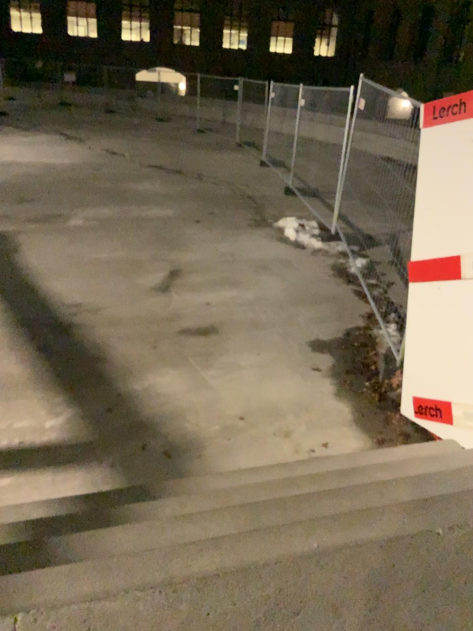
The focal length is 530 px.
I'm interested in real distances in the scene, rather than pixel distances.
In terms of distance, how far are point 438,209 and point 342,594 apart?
2.52 m

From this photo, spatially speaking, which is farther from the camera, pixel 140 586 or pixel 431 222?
pixel 431 222

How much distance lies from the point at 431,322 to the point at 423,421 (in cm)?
66

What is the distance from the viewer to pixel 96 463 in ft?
10.3

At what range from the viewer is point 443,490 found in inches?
90.1

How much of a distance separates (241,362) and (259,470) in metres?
1.45

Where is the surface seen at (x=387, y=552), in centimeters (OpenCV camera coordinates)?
(49, 79, 172)

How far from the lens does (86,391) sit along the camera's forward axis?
12.5ft

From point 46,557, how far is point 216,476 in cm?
116

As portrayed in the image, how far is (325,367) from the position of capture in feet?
14.2

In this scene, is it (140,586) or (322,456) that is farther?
(322,456)

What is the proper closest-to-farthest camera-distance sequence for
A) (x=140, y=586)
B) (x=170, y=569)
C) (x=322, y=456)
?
(x=140, y=586), (x=170, y=569), (x=322, y=456)

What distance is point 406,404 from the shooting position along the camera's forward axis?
12.0 feet

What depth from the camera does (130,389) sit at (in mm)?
3891

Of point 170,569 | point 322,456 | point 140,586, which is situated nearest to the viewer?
point 140,586

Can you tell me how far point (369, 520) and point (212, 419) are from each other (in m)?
1.76

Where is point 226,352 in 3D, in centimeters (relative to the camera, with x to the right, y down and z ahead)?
(-8, 37, 447)

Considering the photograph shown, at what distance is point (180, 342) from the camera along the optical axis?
455 centimetres

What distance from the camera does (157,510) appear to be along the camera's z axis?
2.39 metres

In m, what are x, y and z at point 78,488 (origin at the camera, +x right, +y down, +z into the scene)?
(-0.83, 0.95, 2.81)

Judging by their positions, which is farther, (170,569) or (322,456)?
(322,456)

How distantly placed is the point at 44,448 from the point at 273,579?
2093 mm

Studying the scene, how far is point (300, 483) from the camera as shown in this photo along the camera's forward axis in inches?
104
